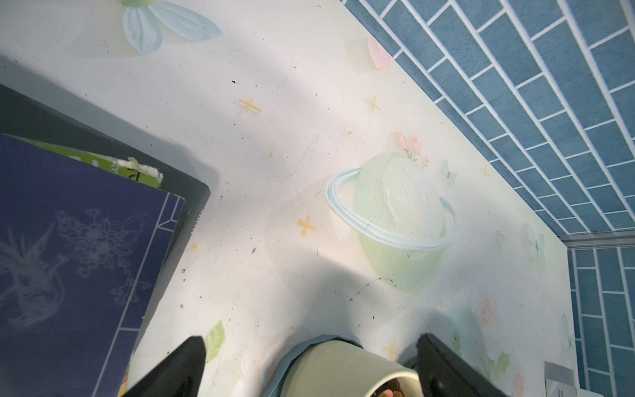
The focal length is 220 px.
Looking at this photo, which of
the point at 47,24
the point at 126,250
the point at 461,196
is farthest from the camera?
the point at 461,196

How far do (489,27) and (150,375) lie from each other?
1.675 ft

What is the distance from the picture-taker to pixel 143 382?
68 millimetres

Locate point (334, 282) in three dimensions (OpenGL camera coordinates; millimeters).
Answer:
(27, -74, -253)

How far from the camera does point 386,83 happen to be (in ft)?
1.196

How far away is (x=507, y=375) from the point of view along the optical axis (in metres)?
0.388

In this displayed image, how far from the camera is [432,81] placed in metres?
0.419

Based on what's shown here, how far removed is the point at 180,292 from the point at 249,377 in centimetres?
9.2

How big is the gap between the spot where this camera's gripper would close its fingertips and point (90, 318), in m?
0.103

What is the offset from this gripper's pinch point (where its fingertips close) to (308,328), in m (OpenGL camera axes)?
(-0.002, -0.061, -0.133)

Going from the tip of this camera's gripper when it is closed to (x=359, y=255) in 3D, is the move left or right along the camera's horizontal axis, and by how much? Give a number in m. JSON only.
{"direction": "right", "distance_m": 0.060}

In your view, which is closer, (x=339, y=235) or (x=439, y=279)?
(x=339, y=235)

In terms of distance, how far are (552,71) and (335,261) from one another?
441 mm

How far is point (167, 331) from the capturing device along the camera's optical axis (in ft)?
0.569

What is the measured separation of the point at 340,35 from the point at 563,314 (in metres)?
0.796

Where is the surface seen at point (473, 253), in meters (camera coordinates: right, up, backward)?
(0.294, -0.068, -0.402)

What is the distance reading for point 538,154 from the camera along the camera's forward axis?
0.474m

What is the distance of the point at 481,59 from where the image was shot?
1.198ft

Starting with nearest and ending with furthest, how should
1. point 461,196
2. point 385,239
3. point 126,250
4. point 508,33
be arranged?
point 126,250 → point 385,239 → point 508,33 → point 461,196

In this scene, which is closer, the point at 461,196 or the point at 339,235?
the point at 339,235

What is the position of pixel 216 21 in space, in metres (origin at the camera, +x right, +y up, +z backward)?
(-0.101, 0.193, -0.239)

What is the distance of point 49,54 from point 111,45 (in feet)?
0.134

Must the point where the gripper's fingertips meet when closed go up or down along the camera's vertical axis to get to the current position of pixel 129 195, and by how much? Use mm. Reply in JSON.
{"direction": "up", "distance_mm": 59}

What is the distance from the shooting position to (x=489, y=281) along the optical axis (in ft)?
1.352

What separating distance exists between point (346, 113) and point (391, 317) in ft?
0.855

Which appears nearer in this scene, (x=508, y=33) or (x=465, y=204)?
(x=508, y=33)

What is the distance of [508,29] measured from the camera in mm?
324
